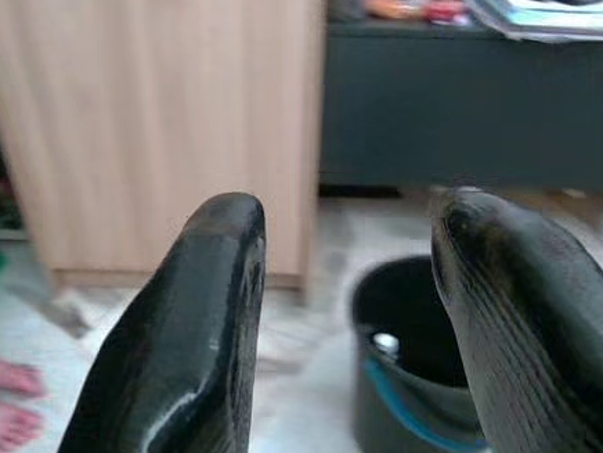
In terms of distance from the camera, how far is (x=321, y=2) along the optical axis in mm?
853

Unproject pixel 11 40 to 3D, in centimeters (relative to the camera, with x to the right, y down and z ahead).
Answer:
(-46.0, -29.4, 87.2)

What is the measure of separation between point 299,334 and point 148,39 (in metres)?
0.608

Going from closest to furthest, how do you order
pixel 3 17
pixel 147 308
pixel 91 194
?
pixel 147 308 → pixel 3 17 → pixel 91 194

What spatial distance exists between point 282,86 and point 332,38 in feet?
0.564

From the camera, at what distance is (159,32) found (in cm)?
86.8

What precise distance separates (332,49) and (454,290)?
3.262 ft

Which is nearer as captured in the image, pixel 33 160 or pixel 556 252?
pixel 556 252

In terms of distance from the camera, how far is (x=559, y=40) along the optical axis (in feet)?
3.236

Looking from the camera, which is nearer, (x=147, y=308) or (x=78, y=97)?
(x=147, y=308)

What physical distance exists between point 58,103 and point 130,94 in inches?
4.93

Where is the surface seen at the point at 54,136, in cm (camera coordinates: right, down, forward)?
(-43.0, -15.7, 96.0)

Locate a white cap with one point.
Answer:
(386, 345)

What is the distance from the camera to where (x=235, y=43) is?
2.882ft

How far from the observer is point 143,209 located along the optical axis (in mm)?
1046

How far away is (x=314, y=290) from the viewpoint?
4.024ft

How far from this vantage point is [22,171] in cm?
99.7

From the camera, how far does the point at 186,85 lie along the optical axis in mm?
913
